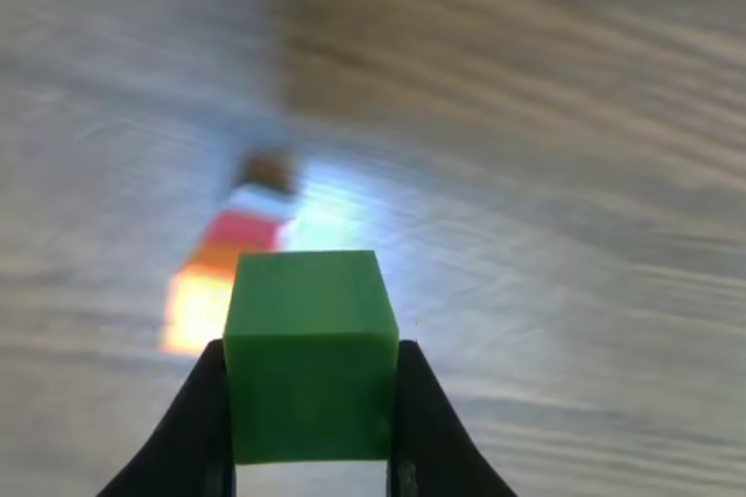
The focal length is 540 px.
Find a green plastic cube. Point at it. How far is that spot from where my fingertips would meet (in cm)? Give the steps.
Where the fingertips would meet: pixel (309, 372), depth ~ 9.9 cm
Green plastic cube: pixel (313, 326), depth ~ 8.3 cm
Ahead = object depth - fingertip depth = 8.3 - 9.9 = -1.6 cm
Right of the fingertips ~ 0.0 cm
Down from the fingertips ~ -1.2 cm
Straight-line distance = sqrt(ahead**2 + right**2 + down**2) = sqrt((-1.6)**2 + 0.0**2 + (-1.2)**2) = 2.0 cm
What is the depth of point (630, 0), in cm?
20.3
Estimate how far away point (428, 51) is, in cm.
21.2
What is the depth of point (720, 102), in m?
0.210
